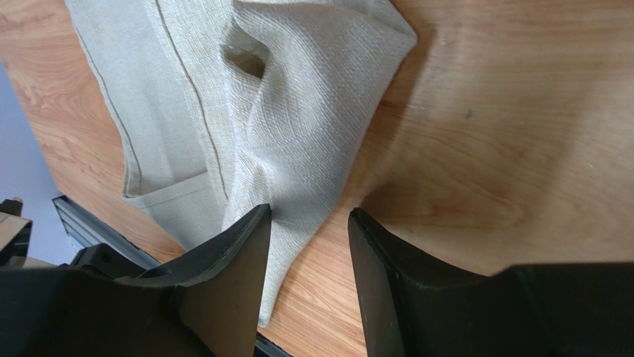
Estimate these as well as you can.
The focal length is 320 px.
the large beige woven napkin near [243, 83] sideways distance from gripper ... left by 2.9 cm
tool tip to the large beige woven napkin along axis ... 3.7 cm
